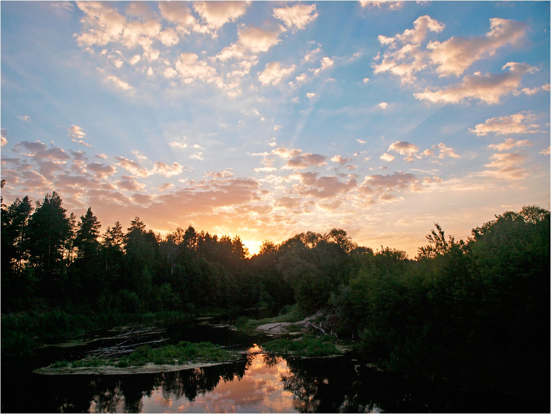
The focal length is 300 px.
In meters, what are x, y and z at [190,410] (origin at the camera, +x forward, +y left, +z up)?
(12.17, 3.41, -8.21)

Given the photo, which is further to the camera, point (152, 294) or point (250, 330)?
point (152, 294)

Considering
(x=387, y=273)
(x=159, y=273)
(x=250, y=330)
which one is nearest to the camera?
(x=387, y=273)

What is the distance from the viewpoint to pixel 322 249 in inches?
1730

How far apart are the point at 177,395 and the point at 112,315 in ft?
120

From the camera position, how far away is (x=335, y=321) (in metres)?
31.2

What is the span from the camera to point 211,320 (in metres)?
51.4

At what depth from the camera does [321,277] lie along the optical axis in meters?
39.4

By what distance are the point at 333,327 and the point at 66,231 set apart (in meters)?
41.0

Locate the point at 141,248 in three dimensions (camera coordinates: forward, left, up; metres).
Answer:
(63.84, 28.37, -8.78)

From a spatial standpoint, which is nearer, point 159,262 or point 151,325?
point 151,325

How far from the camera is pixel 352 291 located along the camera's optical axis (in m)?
27.7

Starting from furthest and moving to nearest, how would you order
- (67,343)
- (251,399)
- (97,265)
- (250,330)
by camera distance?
(97,265) > (250,330) > (67,343) > (251,399)

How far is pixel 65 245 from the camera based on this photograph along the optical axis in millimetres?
45719

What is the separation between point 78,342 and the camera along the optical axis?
27.7 meters

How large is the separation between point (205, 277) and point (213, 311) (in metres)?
9.81

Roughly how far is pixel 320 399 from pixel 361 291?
1328cm

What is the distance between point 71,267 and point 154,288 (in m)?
17.0

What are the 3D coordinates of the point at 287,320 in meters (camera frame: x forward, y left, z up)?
(42.53, -1.67, -15.96)

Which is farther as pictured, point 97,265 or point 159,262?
point 159,262

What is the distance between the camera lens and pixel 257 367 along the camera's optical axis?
63.6 feet

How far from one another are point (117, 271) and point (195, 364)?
146ft

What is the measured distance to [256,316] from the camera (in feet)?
186
